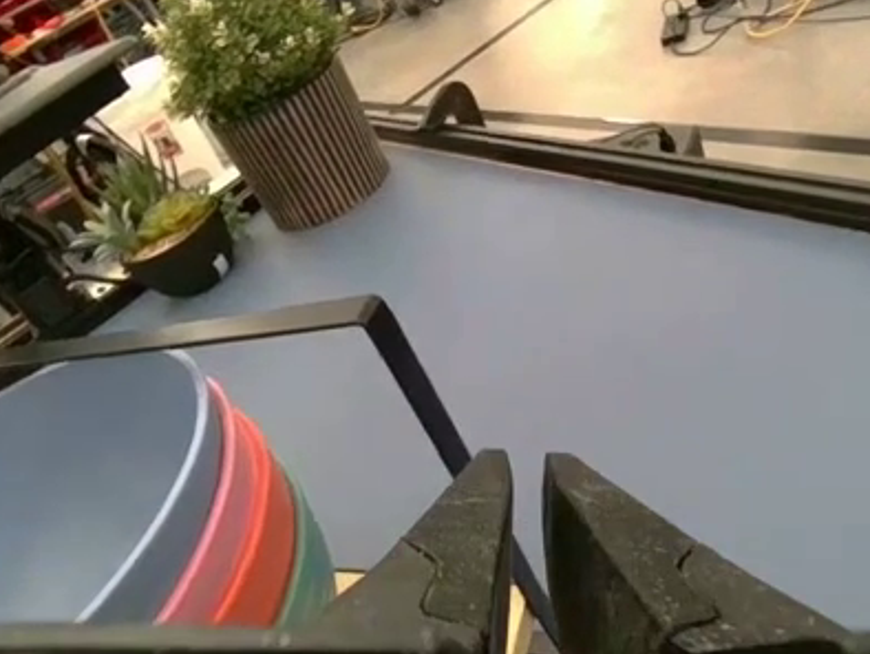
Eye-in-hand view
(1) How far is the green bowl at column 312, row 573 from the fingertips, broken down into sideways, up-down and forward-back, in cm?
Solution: The move that takes the tool tip to the green bowl at column 312, row 573, in its own frame, is 5.5 centimeters left, 7.9 centimeters down and 8.2 centimeters forward.
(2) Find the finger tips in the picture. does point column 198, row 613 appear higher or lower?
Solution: In the picture, point column 198, row 613 appears lower than the finger tips.
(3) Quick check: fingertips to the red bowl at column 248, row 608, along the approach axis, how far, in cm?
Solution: In the gripper's forward direction, the gap from the tips to the red bowl at column 248, row 608 measures 5.2 centimeters.
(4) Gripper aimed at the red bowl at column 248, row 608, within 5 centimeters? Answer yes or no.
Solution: no
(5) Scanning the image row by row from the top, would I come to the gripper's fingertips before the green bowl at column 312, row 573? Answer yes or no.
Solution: Yes.
